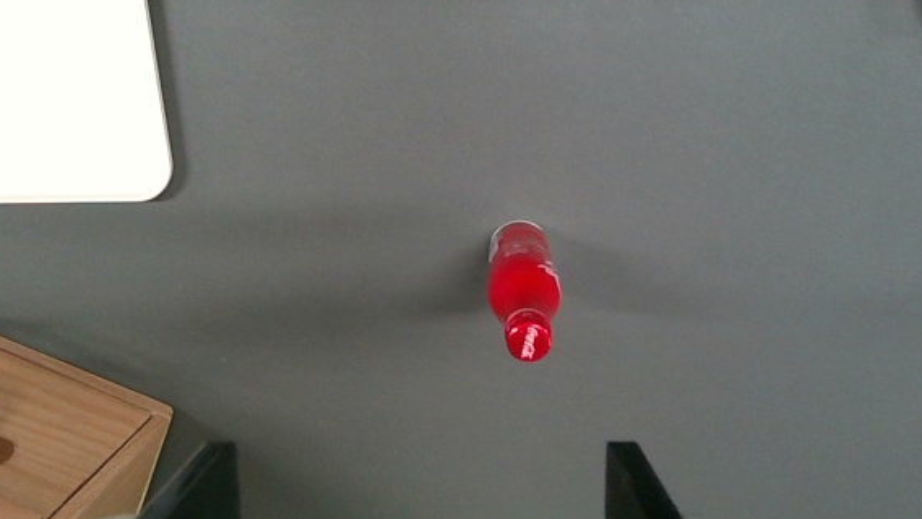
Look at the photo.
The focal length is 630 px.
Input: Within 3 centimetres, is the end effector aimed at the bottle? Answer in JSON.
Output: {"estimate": false}
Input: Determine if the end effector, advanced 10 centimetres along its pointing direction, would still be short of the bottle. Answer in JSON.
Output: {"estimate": true}
